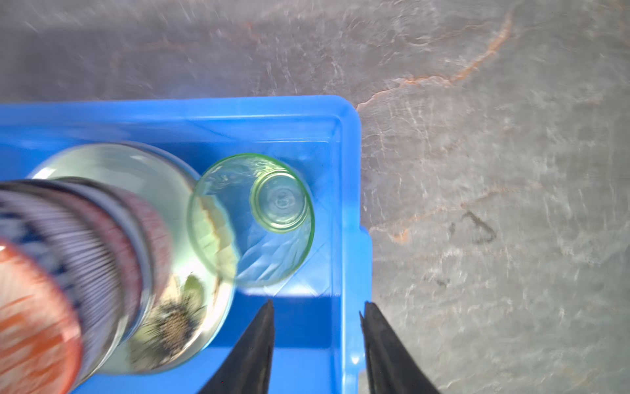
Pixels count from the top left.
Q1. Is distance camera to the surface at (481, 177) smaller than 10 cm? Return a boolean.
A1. False

